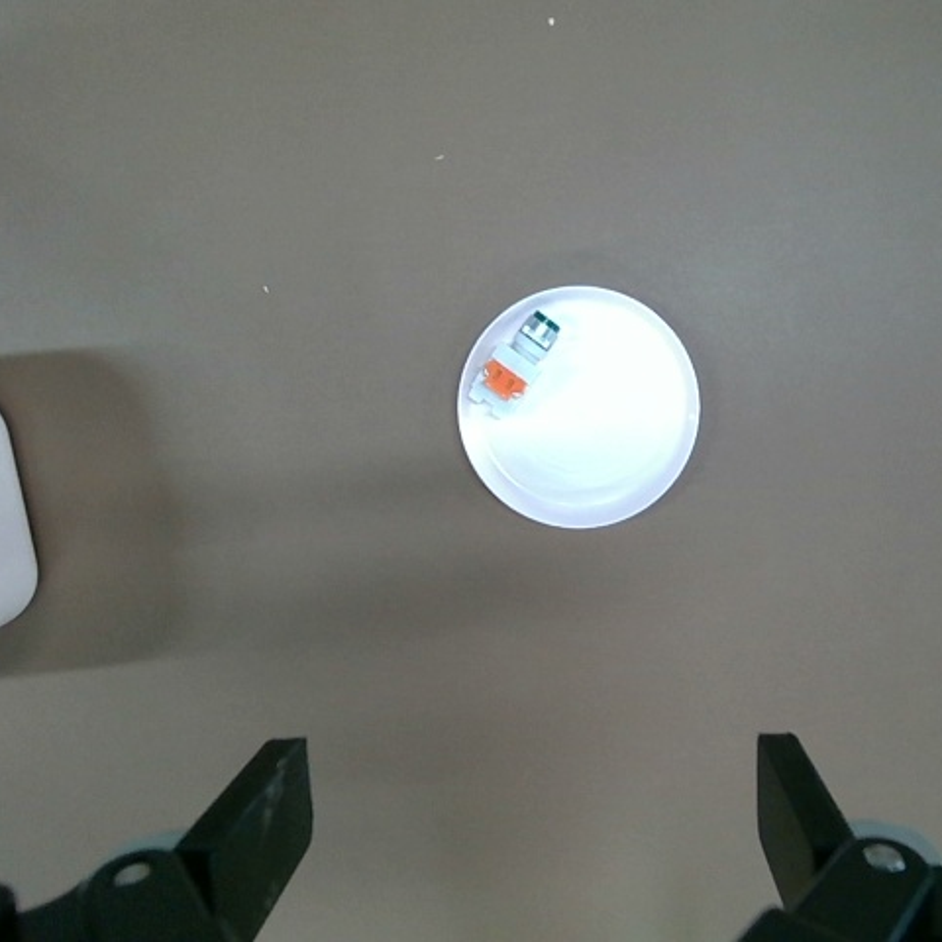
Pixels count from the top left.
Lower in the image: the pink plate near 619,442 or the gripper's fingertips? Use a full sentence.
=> The gripper's fingertips are lower in the image.
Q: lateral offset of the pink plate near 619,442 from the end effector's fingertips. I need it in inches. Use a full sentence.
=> The sideways correction needed to align the end effector with the pink plate near 619,442 is 1.7 inches to the right.
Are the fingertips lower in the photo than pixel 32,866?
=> No.
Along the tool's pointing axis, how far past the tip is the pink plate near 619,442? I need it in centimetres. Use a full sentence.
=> The gripper's remaining advance to be level with the pink plate near 619,442 is 44.2 centimetres.
